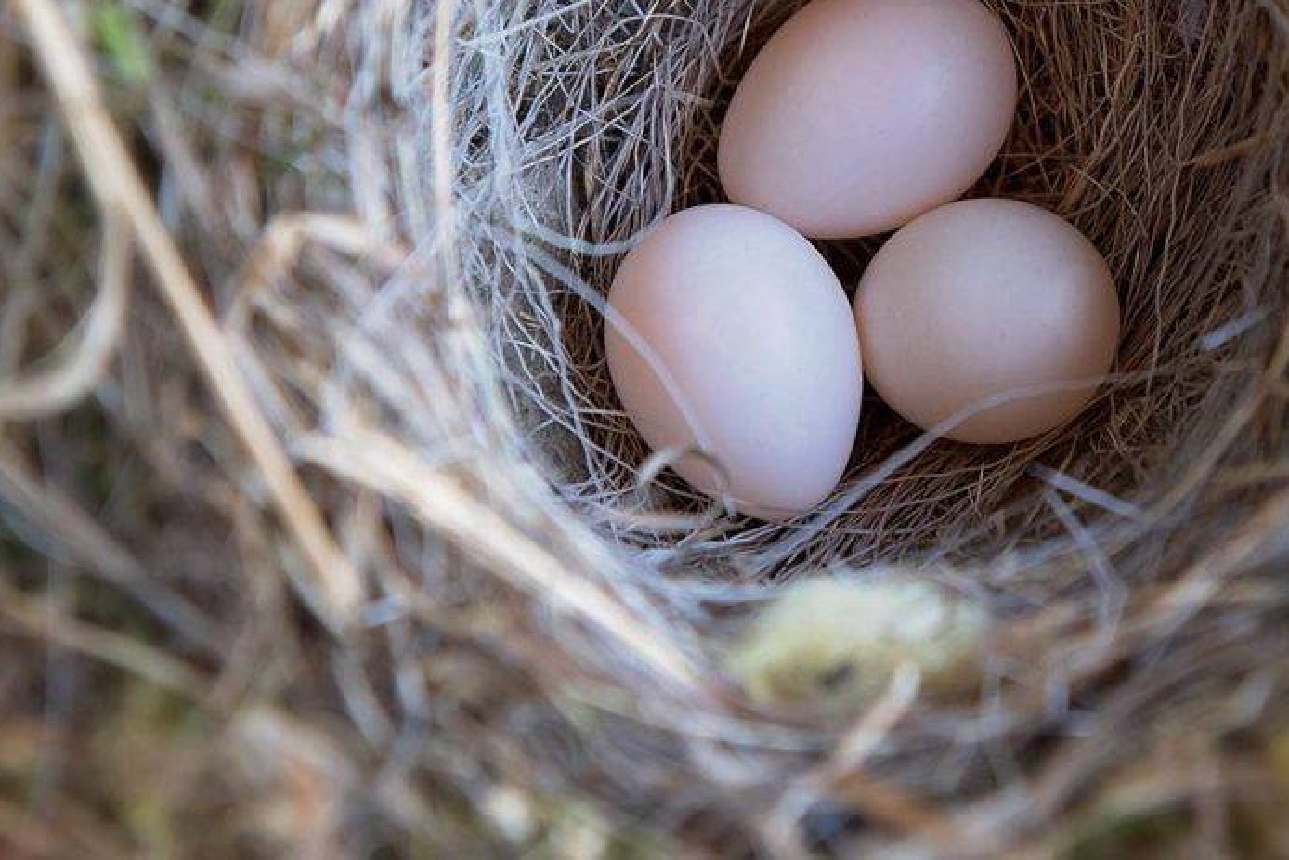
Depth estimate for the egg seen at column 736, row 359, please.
about 4.3 inches

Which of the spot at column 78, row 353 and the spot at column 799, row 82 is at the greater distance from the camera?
the spot at column 799, row 82

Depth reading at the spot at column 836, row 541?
about 4.5 inches

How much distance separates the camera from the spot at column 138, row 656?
about 3.2 inches

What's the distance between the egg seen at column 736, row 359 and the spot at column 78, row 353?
about 1.7 inches

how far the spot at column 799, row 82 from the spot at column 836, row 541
about 1.1 inches

